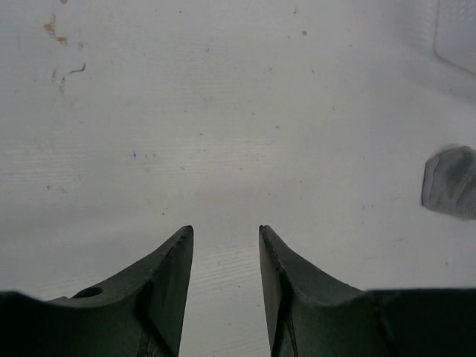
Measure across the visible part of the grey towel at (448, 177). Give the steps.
Actual span: about 9.6 cm
Endpoints: (448, 149), (448, 213)
Apparent span = 213 - 149 = 64 px
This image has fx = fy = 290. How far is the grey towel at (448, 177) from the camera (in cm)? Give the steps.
Distance from the camera = focal length * actual span / apparent span = 290 * 9.6 / 64 = 43.5 cm
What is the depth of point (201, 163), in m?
0.30
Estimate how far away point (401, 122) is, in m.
0.41
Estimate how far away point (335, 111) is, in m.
0.37
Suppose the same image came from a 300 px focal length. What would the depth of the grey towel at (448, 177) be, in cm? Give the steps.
Distance from the camera = focal length * actual span / apparent span = 300 * 9.6 / 64 = 45.0 cm
